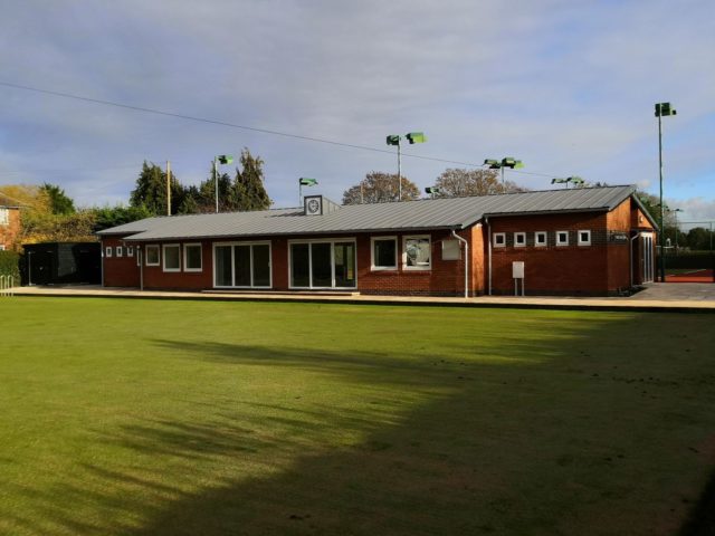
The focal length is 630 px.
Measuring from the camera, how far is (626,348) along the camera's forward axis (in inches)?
358

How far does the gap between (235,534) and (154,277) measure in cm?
2554

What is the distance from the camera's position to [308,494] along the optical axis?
360cm

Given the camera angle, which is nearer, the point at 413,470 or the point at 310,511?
the point at 310,511

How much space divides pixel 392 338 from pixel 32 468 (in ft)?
22.8

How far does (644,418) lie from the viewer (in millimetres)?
5156

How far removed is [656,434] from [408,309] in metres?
12.1

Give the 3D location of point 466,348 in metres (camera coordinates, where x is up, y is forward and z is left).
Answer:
(-1.17, 9.20, -1.58)

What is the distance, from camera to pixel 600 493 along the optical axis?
11.7 feet

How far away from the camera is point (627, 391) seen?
618cm

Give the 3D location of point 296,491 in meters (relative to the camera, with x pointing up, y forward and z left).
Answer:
(-1.28, 3.63, 0.35)

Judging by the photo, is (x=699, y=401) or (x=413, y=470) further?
(x=699, y=401)

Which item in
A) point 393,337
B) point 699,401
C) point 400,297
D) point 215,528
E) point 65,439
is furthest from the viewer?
point 400,297

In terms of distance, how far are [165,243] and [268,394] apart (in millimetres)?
22044

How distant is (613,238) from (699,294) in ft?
9.44

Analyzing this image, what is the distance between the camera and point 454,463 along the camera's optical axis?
4102 mm

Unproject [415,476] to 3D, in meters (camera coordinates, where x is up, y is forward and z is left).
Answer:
(-1.27, 3.88, -0.35)

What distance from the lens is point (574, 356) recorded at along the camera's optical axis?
841cm

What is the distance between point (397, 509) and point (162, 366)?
17.1ft

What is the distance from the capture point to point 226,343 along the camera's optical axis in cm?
1016

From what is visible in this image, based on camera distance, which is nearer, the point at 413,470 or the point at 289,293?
the point at 413,470

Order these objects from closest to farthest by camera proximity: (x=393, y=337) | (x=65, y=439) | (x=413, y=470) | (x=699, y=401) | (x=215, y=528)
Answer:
(x=215, y=528)
(x=413, y=470)
(x=65, y=439)
(x=699, y=401)
(x=393, y=337)

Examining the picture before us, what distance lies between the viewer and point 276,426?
5.04m
